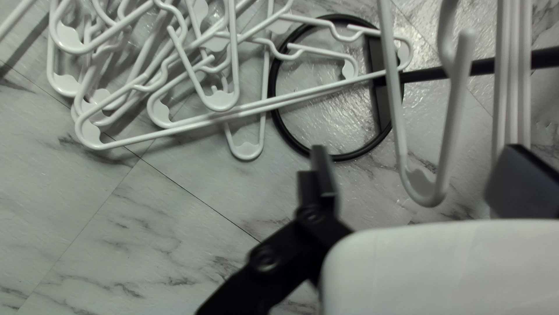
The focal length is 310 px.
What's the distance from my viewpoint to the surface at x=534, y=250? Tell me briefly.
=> I'd say 6.9 cm.
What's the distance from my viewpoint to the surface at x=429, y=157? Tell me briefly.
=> I'd say 39.7 cm.
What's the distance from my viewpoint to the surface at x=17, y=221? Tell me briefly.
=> I'd say 31.5 cm.
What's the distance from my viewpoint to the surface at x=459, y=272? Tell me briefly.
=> I'd say 6.5 cm.
